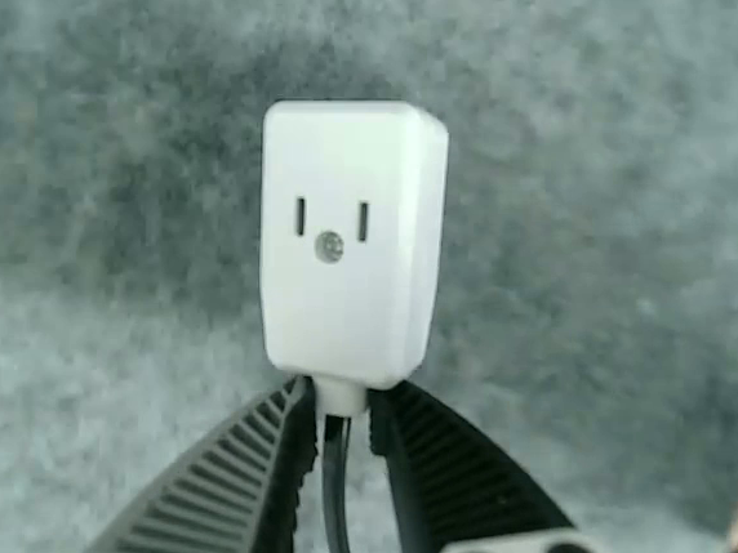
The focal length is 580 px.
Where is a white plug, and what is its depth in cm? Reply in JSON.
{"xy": [352, 170], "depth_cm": 10.7}
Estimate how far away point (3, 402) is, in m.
0.143
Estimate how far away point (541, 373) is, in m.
0.166
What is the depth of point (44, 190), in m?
0.118
